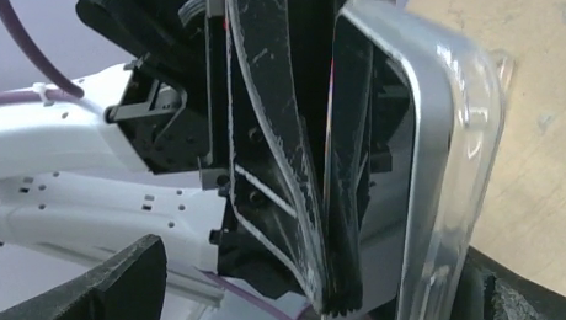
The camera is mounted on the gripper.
The point at x=119, y=225 — depth?
a. 154 millimetres
b. 265 millimetres
c. 458 millimetres
c.

Please report the distance between the lens and the point at x=267, y=180.
a. 94 millimetres
b. 62 millimetres
c. 143 millimetres
d. 218 millimetres
d.

Work out how far the cased phone at x=443, y=181 is from the point at x=510, y=283.
a. 14 millimetres
b. 45 millimetres
c. 8 millimetres
d. 25 millimetres
d.

What depth would a depth sensor at the camera report for the point at x=510, y=283?
a. 414 millimetres
b. 50 millimetres
c. 204 millimetres
d. 101 millimetres
d.

Measure how far the point at x=11, y=230 and the point at x=118, y=287 are from each other.
a. 399 millimetres
b. 198 millimetres
a.

Give me the range from the camera to the cased phone at x=443, y=181.
a. 9 millimetres
b. 97 millimetres
c. 44 millimetres
d. 20 millimetres
b.

